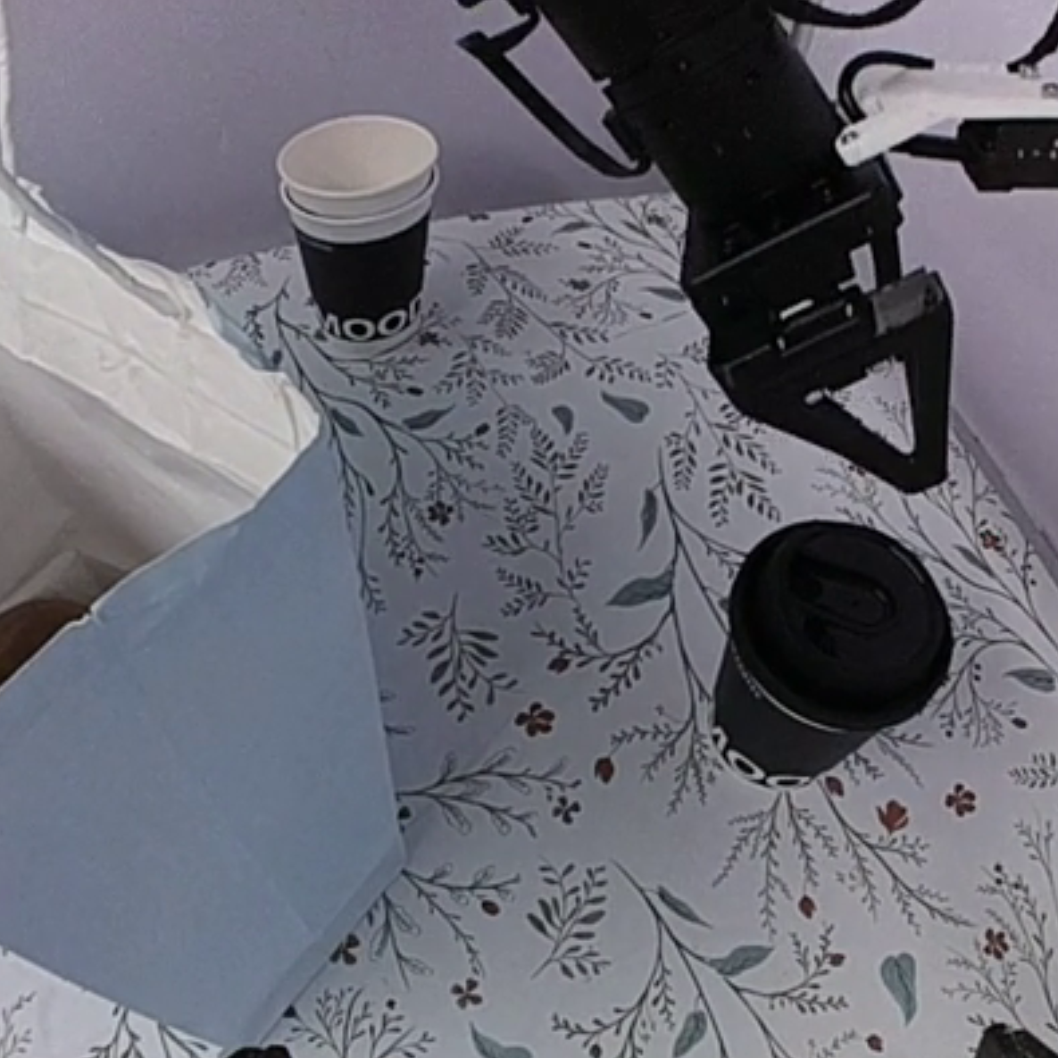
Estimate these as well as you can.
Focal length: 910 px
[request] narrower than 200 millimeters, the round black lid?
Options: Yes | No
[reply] Yes
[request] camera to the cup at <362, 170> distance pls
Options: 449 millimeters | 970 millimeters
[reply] 449 millimeters
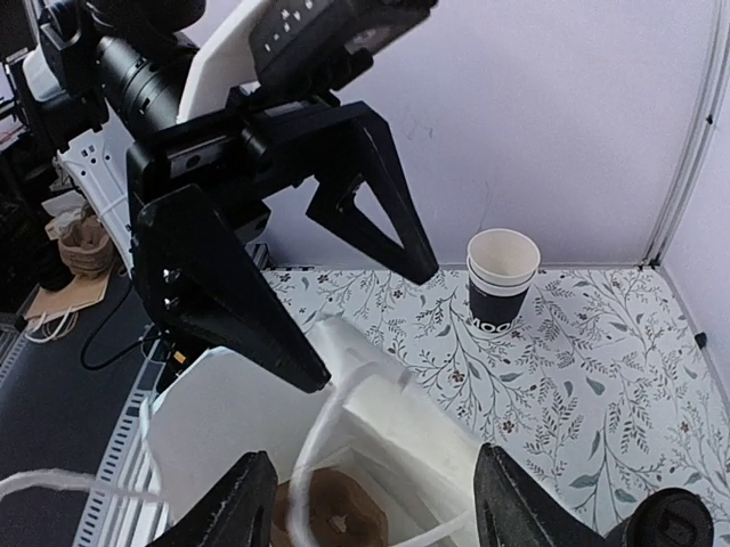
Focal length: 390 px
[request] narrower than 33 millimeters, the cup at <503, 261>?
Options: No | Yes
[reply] No
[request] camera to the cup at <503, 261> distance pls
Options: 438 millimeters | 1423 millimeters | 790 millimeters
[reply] 438 millimeters
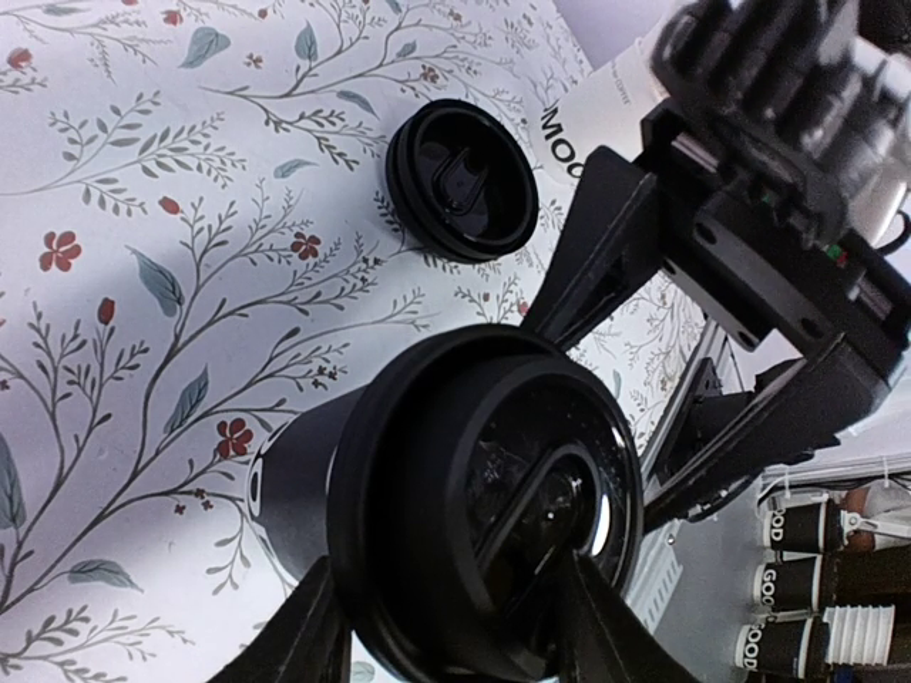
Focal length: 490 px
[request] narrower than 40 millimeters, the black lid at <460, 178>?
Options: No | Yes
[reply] No
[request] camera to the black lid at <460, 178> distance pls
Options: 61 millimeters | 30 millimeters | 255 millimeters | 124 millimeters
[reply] 255 millimeters
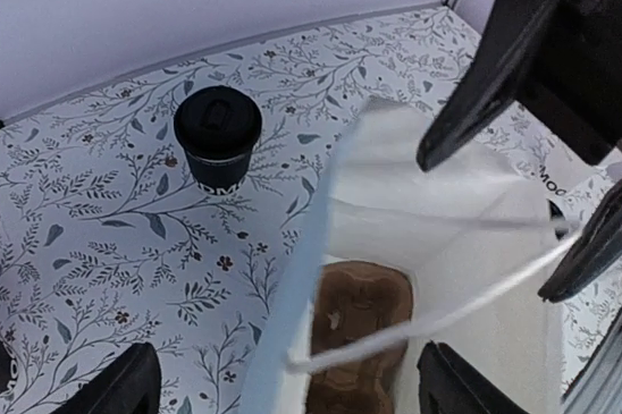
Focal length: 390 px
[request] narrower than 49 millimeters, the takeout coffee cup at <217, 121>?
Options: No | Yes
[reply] No
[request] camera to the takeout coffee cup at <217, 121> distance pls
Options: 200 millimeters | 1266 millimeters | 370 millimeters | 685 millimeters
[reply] 370 millimeters
